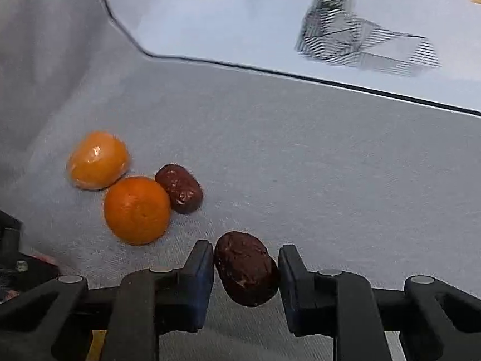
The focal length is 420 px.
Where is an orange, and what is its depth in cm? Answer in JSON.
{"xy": [137, 203], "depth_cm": 22.3}
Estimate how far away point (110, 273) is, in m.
0.22
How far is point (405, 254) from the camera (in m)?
0.22
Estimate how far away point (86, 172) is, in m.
0.25
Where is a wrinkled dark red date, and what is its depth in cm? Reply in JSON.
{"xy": [183, 190], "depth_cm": 24.0}
